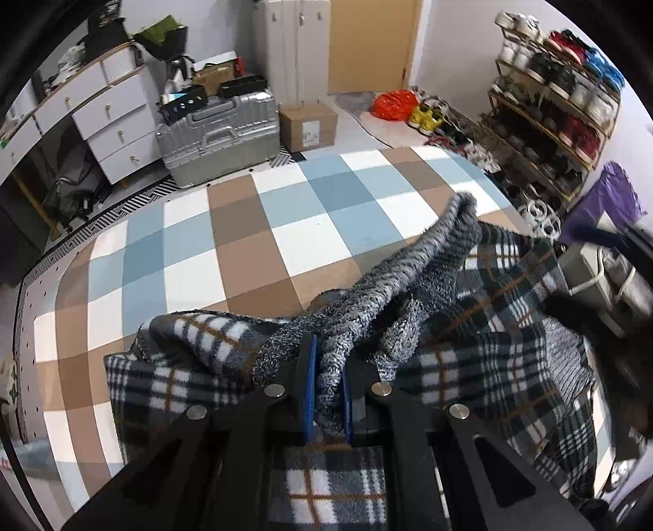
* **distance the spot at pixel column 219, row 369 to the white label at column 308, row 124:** 109.4 centimeters.
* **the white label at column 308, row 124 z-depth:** 99.6 centimeters.
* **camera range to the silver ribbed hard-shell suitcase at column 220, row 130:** 83.6 centimeters.
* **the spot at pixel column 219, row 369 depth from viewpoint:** 14.9 centimeters.
